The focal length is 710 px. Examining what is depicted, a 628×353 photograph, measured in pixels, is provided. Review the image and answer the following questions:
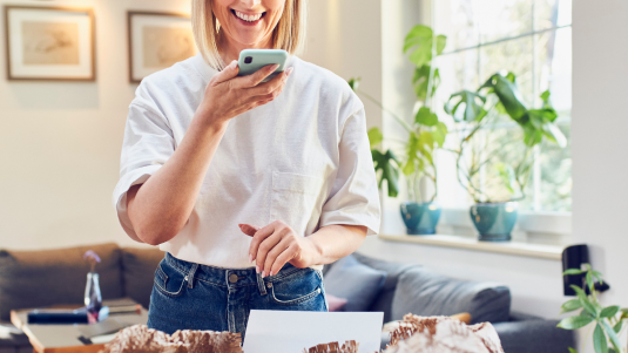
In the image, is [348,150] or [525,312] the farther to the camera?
[525,312]

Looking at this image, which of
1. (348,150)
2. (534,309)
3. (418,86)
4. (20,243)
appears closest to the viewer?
(348,150)

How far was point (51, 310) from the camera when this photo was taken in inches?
143

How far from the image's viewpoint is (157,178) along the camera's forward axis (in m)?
0.81

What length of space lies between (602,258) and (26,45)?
383 centimetres

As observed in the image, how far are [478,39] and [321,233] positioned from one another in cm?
288

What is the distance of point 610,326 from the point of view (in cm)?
242

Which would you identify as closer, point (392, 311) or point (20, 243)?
point (392, 311)

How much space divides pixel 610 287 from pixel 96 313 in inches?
92.0

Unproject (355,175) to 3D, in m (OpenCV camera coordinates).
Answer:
(0.06, 0.00, 1.01)

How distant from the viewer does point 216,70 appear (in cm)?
103

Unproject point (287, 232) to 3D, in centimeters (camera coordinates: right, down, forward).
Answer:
(-3, 6, 76)

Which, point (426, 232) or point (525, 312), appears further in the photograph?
point (426, 232)

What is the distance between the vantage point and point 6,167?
4.68 m

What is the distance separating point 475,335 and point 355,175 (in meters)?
0.57

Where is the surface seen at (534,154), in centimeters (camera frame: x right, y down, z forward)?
(99, -10, 324)

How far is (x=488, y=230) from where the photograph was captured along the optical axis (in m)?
3.22

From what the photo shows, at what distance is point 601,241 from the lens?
8.40ft

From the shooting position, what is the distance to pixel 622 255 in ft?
8.12

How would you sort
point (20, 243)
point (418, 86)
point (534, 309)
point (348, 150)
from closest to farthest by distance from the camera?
point (348, 150) < point (534, 309) < point (418, 86) < point (20, 243)

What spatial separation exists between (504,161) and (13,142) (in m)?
3.21

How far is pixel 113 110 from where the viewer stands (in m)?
4.98

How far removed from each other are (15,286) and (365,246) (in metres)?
2.14
